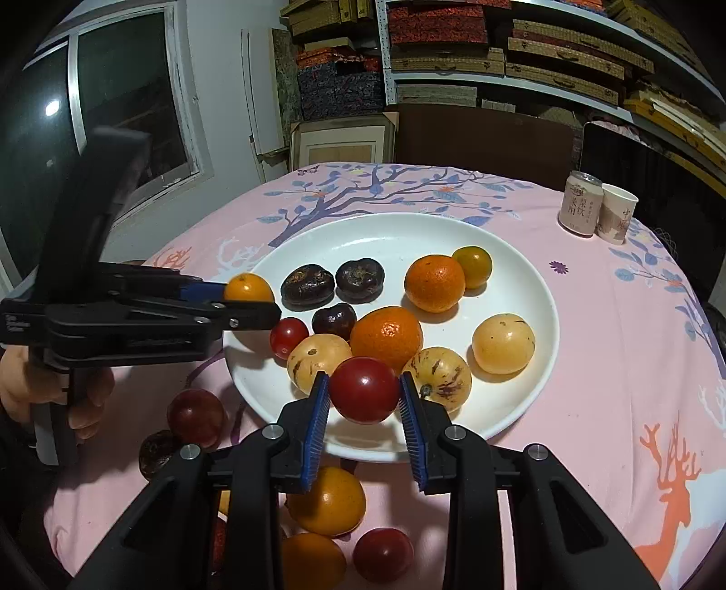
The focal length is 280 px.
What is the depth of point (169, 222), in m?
1.04
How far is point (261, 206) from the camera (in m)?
0.46
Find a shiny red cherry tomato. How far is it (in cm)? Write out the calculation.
Position in the image: (291, 330)
Edge pixels: (273, 351), (301, 320)
Apparent span = sqrt((301 - 273)^2 + (351 - 320)^2) = 42 px
Physical span: about 2.9 cm
Distance from the camera = focal length * physical span / apparent span = 280 * 2.9 / 42 = 19.3 cm
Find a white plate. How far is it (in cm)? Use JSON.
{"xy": [391, 238], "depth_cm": 29.5}
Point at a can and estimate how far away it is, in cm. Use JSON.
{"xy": [578, 213], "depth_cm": 30.4}
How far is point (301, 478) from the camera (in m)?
0.06
